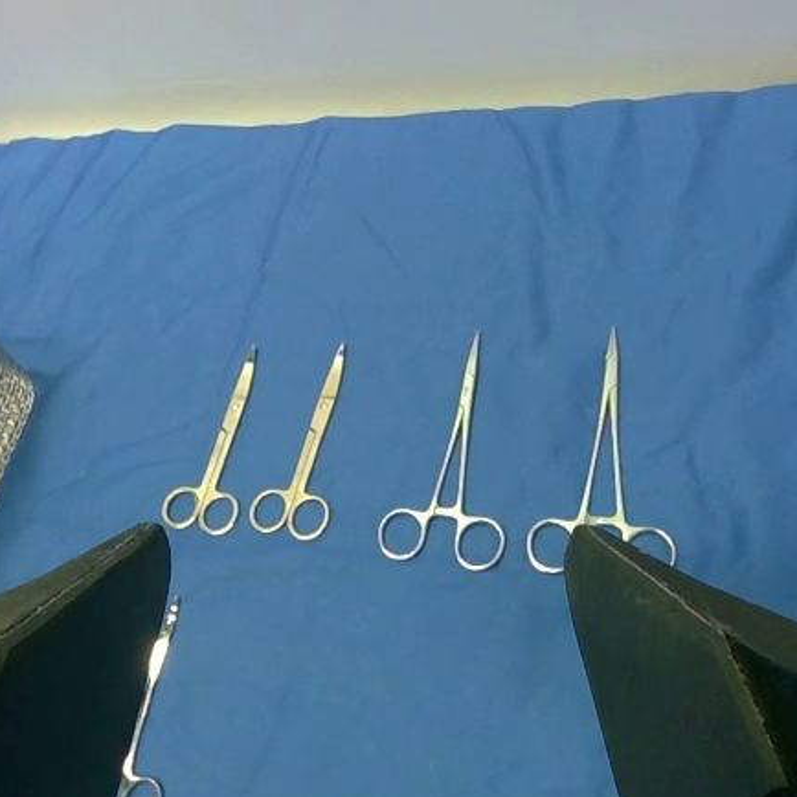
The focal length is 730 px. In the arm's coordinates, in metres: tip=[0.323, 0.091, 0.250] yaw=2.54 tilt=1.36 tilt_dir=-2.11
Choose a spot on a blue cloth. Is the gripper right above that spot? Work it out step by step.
Blue cloth: pixel (368, 717)
Going straight down, the gripper lands at: (491, 700)
Error right in the image ≈ -0.064 m
Error up in the image ≈ -0.006 m
Image right, in the arm's axes = (cos(yaw), sin(yaw)) = (cos(2.54), sin(2.54)) = (-0.824, 0.566)
Image up, in the arm's axes = (-sin(yaw), cos(yaw)) = (-0.566, -0.824)
Move = error right × image right + error up × image up = -0.064 × (-0.824, 0.566) + (-0.006) × (-0.566, -0.824) = (0.056, -0.031) m
Goal = tip + move = (0.323, 0.091) + (0.056, -0.031) = (0.379, 0.060) m
Distance to move = √(0.056² + (-0.031)²) = 0.064 m
Lined up (within 0.02 m)? 0.064 ≥ 0.02, so no
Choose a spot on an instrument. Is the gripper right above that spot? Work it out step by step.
Instrument: pixel (463, 423)
Going straight down, the gripper lands at: (491, 700)
Error right in the image ≈ -0.004 m
Error up in the image ≈ 0.160 m
Image right, in the arm's axes = (cos(yaw), sin(yaw)) = (cos(2.54), sin(2.54)) = (-0.824, 0.566)
Image up, in the arm's axes = (-sin(yaw), cos(yaw)) = (-0.566, -0.824)
Move = error right × image right + error up × image up = -0.004 × (-0.824, 0.566) + 0.160 × (-0.566, -0.824) = (-0.087, -0.134) m
Goal = tip + move = (0.323, 0.091) + (-0.087, -0.134) = (0.236, -0.043) m
Distance to move = √((-0.087)² + (-0.134)²) = 0.160 m
Lined up (within 0.02 m)? 0.160 ≥ 0.02, so no
